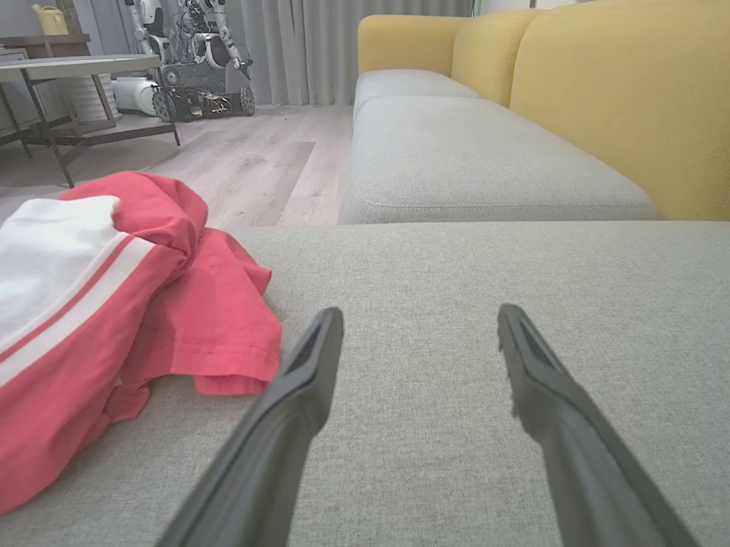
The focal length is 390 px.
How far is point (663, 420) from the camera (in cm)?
22.4
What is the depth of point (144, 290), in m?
0.21
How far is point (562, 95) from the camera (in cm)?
110.6
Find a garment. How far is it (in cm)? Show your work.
Position in the image: (111, 301)
Edges: (0, 229), (99, 435)
Size in the image = √((99 − 0)² + (435 − 229)²) = 229 px
Physical size ≈ 12.2 cm
Distance = focal length × physical size / size in the image = 390 × 12.2 / 229 = 20.8 cm
